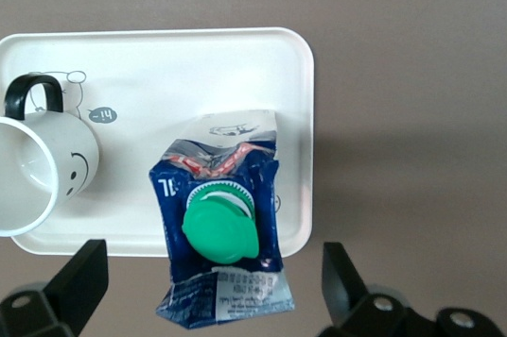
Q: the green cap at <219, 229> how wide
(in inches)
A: Approximately 1.4 inches.
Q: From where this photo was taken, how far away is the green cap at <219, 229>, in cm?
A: The depth is 17.4 centimetres.
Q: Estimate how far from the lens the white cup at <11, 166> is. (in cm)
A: Depth: 33.6 centimetres.
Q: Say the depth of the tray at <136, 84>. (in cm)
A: About 35.1 centimetres.
